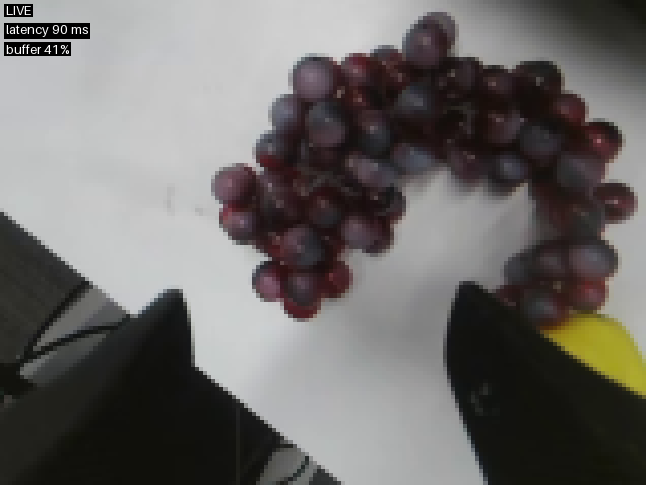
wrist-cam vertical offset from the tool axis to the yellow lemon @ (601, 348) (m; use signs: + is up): -0.048
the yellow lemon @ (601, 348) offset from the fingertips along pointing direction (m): 0.049
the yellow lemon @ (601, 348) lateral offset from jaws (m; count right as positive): 0.107
